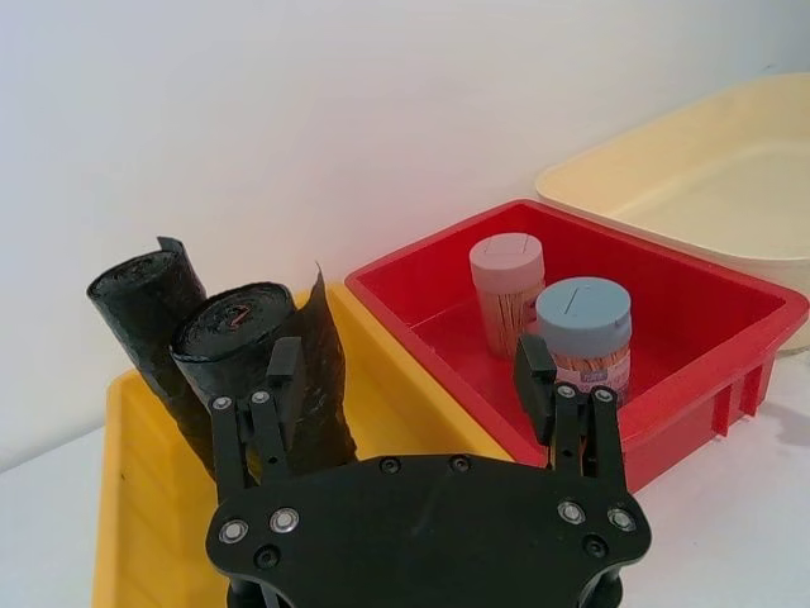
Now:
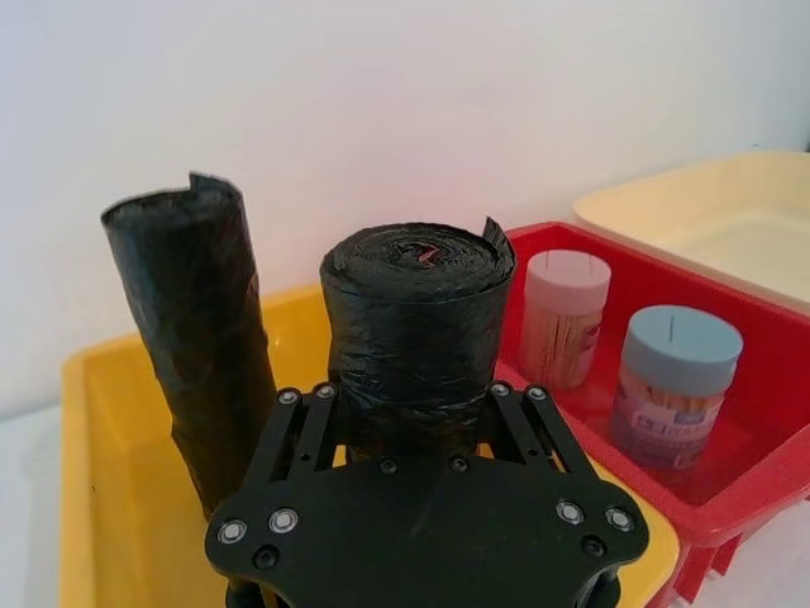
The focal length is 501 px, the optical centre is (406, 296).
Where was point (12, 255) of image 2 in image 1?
[63, 310]
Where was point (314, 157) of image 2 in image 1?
[281, 188]
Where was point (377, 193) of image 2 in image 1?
[345, 206]
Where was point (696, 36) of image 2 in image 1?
out of view
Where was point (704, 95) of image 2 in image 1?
[677, 38]
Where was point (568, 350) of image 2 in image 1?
[515, 324]
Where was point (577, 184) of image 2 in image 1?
[550, 155]
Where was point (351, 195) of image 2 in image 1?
[322, 213]
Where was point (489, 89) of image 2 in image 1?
[433, 91]
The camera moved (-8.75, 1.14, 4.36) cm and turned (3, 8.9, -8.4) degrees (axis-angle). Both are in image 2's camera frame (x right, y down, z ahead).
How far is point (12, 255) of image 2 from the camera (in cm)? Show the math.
In image 1: (63, 310)
Lens distortion: small
With the camera's turn undone = (63, 310) rotated by (-3, -8.9, 8.4) degrees = (-66, 277)
Disparity in x = -66 − 12 = -78 px
Pixels from centre = -66 − 406 = -472 px
Depth = (focal length × move right − pixels from centre × move ahead) / disparity = (501 × (-8.75) − (-472) × 4.36) / (-78) = (-4383.75 − (-2057.92)) / (-78) = -2325.83 / (-78) = 29.8 cm
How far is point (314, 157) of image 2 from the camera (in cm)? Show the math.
In image 1: (281, 188)
Lens distortion: small
With the camera's turn undone = (281, 188) rotated by (-3, -8.9, 8.4) degrees = (213, 187)
Disparity in x = 213 − 314 = -101 px
Pixels from centre = 213 − 406 = -193 px
Depth = (focal length × move right − pixels from centre × move ahead) / disparity = (501 × (-8.75) − (-193) × 4.36) / (-101) = (-4383.75 − (-841.48)) / (-101) = -3542.27 / (-101) = 35.1 cm
